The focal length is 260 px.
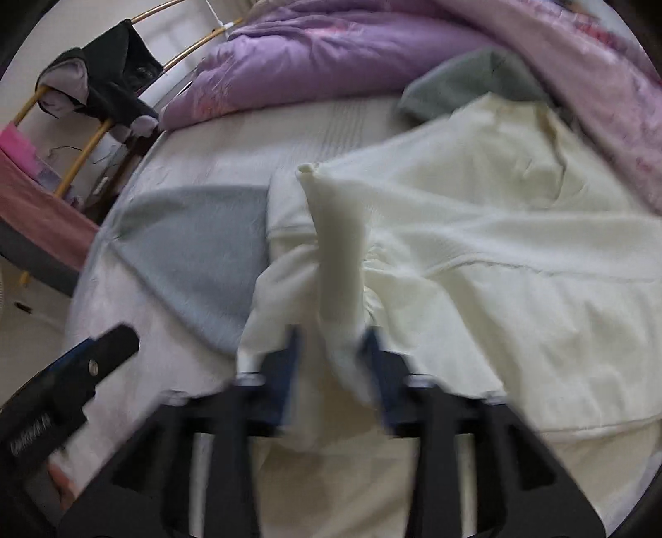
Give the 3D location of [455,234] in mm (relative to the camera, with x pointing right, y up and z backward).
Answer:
(99, 28, -185)

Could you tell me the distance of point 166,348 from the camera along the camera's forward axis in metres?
0.223

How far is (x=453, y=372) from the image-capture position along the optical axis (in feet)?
0.457

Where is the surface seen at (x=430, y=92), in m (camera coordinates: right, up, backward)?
(0.121, 0.216, -0.239)

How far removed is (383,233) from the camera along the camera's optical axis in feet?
0.635

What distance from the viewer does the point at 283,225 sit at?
221 mm

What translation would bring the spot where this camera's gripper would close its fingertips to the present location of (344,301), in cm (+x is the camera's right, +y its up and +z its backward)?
(0.5, 2.3, 2.1)

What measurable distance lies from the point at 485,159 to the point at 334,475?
0.295 meters

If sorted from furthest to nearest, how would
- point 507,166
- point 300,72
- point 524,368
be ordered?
point 300,72 > point 507,166 > point 524,368

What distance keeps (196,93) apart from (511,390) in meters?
0.662

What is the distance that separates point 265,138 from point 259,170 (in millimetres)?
73

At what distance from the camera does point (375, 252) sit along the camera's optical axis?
17.9cm

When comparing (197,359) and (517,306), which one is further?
(197,359)

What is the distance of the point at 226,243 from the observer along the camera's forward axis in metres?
0.250

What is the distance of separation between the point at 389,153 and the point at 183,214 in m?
0.270

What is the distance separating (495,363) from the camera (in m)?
0.144

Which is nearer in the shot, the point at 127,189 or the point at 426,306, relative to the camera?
the point at 426,306

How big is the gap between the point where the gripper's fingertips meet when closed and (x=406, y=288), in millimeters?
63

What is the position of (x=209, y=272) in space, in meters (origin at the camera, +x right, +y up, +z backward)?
(-0.123, -0.003, -0.239)

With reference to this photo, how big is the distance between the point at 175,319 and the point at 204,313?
4.7 cm

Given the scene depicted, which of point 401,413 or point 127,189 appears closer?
point 401,413

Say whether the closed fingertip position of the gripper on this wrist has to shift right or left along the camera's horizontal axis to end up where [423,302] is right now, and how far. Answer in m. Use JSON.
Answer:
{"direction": "right", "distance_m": 0.060}

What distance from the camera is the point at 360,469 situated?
0.140 m

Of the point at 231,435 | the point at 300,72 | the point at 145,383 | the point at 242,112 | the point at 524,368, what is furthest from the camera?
the point at 242,112

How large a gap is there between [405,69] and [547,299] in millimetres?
331

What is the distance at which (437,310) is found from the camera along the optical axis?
158mm

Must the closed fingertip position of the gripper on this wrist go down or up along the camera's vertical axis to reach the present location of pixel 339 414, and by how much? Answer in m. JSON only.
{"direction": "down", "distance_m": 0.063}
